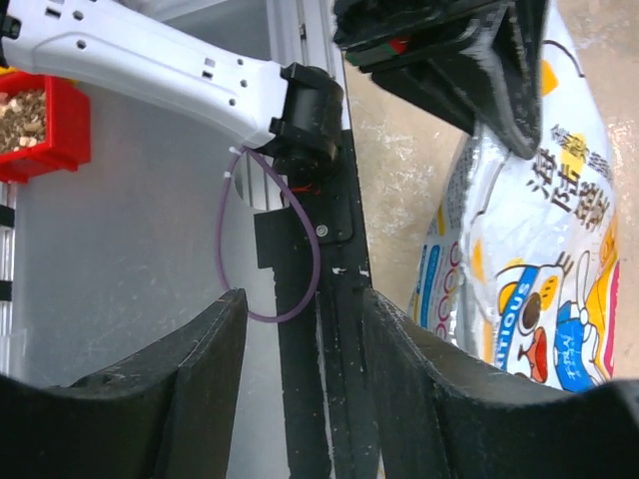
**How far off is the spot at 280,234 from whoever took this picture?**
50.4 cm

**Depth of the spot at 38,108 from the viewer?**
55.5 cm

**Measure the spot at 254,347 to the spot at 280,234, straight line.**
13.3 cm

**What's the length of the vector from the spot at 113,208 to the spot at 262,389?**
31.5 cm

